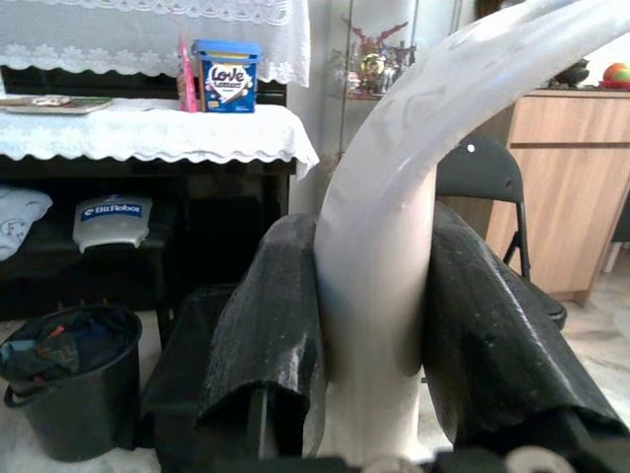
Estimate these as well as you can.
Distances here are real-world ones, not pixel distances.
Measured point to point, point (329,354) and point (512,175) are 1.162 metres apart.
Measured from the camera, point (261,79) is 1.216 metres away.
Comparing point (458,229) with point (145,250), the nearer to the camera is point (458,229).
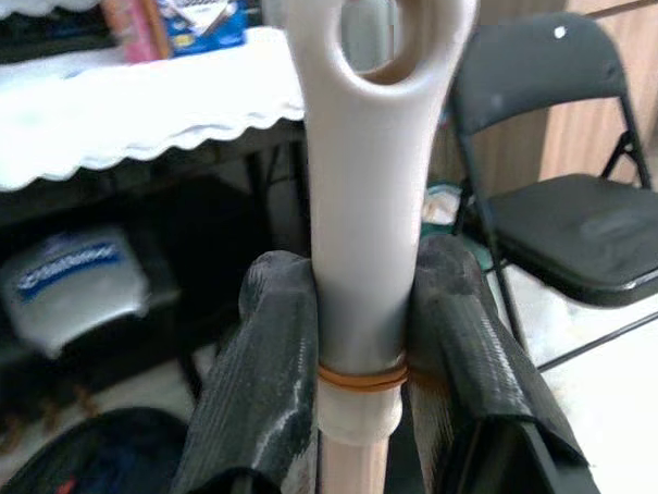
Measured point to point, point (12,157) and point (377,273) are 0.642 metres apart.
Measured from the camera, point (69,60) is 0.741 metres away.
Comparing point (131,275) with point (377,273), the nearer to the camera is point (377,273).
